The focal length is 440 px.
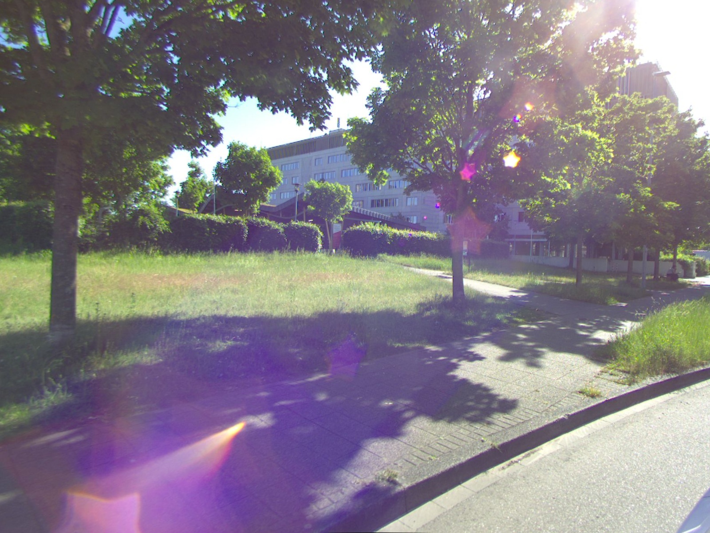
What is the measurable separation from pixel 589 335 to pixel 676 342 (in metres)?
1.74

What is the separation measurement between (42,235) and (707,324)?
69.8 feet

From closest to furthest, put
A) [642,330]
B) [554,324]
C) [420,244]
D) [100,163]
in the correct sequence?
[642,330]
[554,324]
[100,163]
[420,244]

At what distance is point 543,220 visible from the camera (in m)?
15.7

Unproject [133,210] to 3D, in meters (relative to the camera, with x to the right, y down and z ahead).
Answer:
(-10.14, -2.49, 20.80)

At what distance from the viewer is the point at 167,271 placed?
15.0 meters

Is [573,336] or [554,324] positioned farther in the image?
[554,324]

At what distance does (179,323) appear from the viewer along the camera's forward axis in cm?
733

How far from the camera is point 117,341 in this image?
5590mm

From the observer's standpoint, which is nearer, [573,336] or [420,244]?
[573,336]

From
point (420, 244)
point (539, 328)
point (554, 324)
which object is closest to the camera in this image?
point (539, 328)

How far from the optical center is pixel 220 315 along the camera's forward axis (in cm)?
811

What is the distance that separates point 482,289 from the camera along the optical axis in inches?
596

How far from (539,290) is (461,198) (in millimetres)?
7453

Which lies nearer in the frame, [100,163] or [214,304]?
[214,304]

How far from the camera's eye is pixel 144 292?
10.7 meters

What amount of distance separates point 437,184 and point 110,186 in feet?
59.2

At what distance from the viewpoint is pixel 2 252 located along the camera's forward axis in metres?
17.1

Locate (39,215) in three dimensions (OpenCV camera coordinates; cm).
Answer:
(-1231, -191, 1787)

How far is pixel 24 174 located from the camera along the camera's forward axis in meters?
30.5

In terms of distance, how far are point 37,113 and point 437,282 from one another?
42.6 feet

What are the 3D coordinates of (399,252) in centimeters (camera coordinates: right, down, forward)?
(331, -100, 3244)

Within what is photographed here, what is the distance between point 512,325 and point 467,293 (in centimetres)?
445
